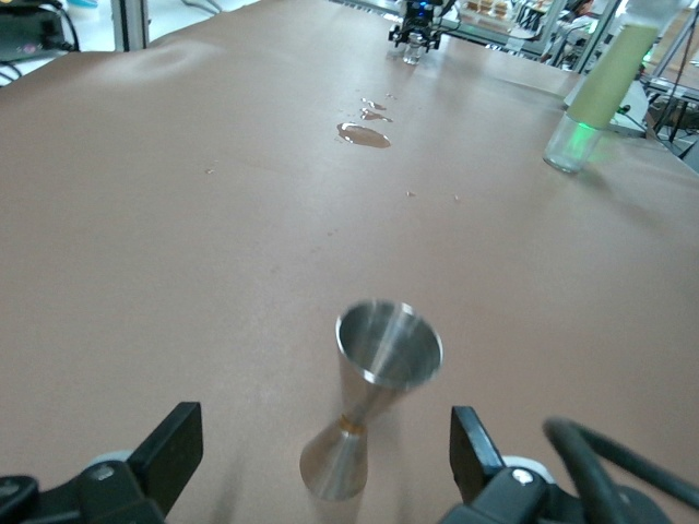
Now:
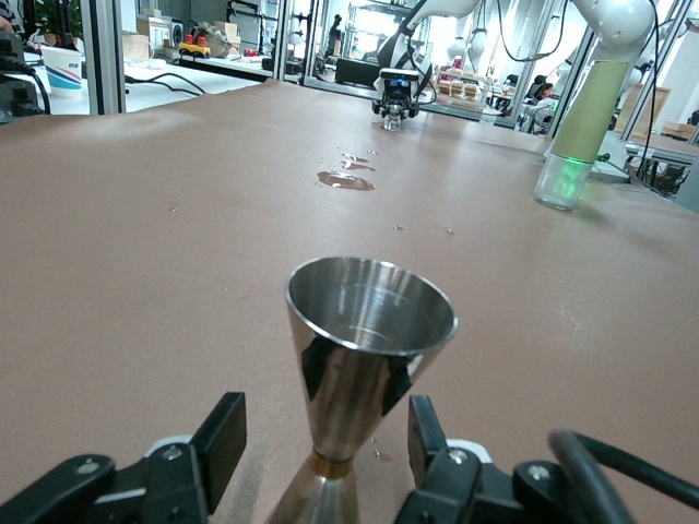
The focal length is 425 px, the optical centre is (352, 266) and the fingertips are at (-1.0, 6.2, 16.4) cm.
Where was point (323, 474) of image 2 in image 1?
[347, 430]
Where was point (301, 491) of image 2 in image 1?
[331, 437]
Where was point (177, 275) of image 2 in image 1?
[215, 249]
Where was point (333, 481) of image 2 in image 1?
[353, 436]
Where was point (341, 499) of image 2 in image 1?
[358, 448]
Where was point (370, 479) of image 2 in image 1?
[378, 439]
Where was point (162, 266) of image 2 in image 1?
[205, 238]
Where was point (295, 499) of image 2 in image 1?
[326, 441]
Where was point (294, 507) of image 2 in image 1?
[325, 446]
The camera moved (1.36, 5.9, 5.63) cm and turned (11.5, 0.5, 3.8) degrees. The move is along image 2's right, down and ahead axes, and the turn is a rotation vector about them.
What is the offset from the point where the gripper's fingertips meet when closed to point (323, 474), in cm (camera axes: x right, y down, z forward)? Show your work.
Same point in image 1: (347, 430)
Lens distortion: small
With the camera's turn undone = (347, 430) rotated by (-11.5, -0.5, -3.8) degrees = (358, 538)
Disparity in y = 538 - 474 = 64 px
Pixels from centre = 538 - 266 = 272 px
Depth = (focal length * move down - pixels from centre * move ahead) / disparity = (425 * 5.9 - 272 * 5.63) / 64 = (2507.5 - 1531.36) / 64 = 976.14 / 64 = 15.3 cm
Right of the camera = (x - centre x) * depth / focal length = (323 - 352) * 15.3 / 425 = -1.0 cm
Down from the camera = (y - centre y) * depth / focal length = (474 - 266) * 15.3 / 425 = 7.5 cm
From the fingertips = (right, down, depth) - fingertips = (-1.0, 7.5, 15.3) - (-1.0, 6.2, 16.4) = (0.0, 1.3, -1.1) cm
Between the fingers? maybe
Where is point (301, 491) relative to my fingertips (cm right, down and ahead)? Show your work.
Same point in image 1: (331, 437)
Lens distortion: small
With the camera's turn undone = (331, 437) rotated by (-11.5, -0.5, -3.8) degrees = (340, 548)
Disparity in y = 548 - 491 = 57 px
Pixels from centre = 548 - 266 = 282 px
Depth = (focal length * move down - pixels from centre * move ahead) / disparity = (425 * 5.9 - 282 * 5.63) / 57 = (2507.5 - 1587.66) / 57 = 919.84 / 57 = 16.1 cm
Right of the camera = (x - centre x) * depth / focal length = (301 - 352) * 16.1 / 425 = -1.9 cm
Down from the camera = (y - centre y) * depth / focal length = (491 - 266) * 16.1 / 425 = 8.5 cm
From the fingertips = (right, down, depth) - fingertips = (-1.9, 8.5, 16.1) - (-1.0, 6.2, 16.4) = (-0.9, 2.3, -0.3) cm
Between the fingers? no
